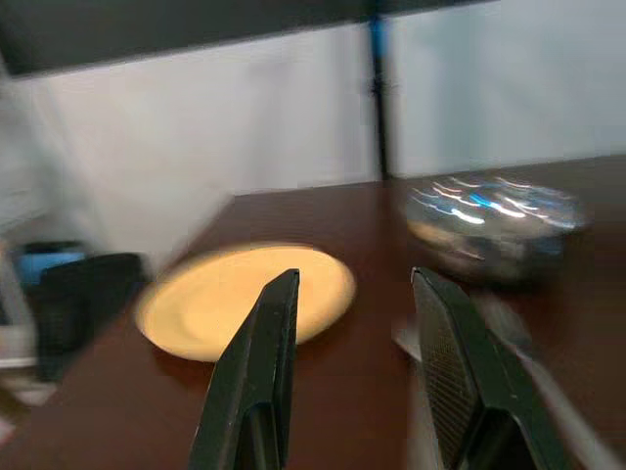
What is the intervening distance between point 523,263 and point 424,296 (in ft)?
0.87

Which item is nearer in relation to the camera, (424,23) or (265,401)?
(265,401)

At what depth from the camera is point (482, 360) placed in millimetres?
71

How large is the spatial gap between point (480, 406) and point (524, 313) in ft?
0.97

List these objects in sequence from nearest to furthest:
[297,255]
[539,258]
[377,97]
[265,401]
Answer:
[265,401]
[539,258]
[297,255]
[377,97]

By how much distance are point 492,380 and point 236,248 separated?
1.560 feet

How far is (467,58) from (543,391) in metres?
0.83

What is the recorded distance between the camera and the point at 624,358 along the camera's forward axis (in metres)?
0.26

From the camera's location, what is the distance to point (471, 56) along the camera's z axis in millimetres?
884

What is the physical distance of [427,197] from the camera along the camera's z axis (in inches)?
16.76

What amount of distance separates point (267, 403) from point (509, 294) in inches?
13.36

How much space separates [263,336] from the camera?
7.6cm

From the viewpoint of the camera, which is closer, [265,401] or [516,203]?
[265,401]

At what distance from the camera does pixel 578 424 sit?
22.0 cm

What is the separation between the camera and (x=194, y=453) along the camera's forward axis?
0.06m

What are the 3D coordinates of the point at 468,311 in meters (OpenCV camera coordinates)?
(0.033, 0.017, 0.083)

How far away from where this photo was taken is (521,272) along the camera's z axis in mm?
329

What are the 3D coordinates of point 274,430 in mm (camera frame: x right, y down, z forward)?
(-6, 33, 65)

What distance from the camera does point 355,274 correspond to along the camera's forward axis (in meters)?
0.42

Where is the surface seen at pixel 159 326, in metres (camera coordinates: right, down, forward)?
(-0.139, 0.087, 0.355)

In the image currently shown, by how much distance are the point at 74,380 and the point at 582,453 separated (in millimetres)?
344

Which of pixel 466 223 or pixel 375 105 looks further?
pixel 375 105

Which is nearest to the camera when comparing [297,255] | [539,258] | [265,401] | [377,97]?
[265,401]
